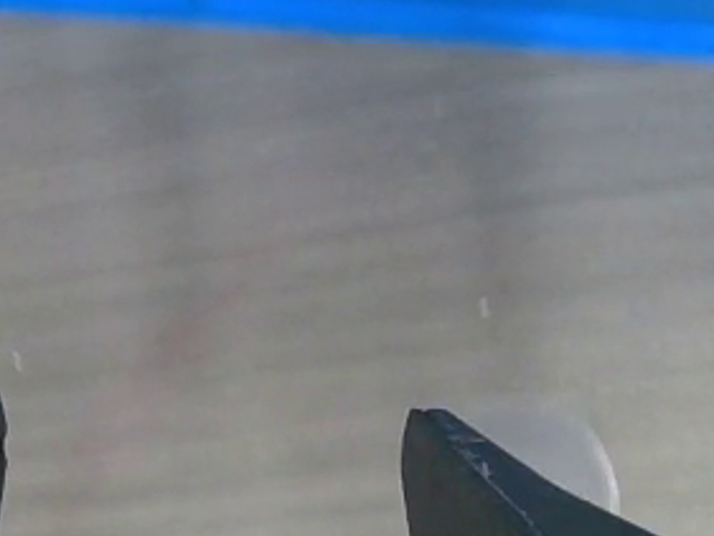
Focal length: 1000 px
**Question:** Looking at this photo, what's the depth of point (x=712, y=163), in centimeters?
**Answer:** Roughly 32.3 centimeters.

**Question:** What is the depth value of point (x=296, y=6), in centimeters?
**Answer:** It's roughly 30.8 centimeters from the lens.

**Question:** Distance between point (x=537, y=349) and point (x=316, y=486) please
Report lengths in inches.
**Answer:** About 3.2 inches, straight-line.

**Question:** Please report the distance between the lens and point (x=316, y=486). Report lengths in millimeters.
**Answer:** Estimated at 319 millimeters.

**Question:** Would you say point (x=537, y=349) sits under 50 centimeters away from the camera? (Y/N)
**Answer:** Y.

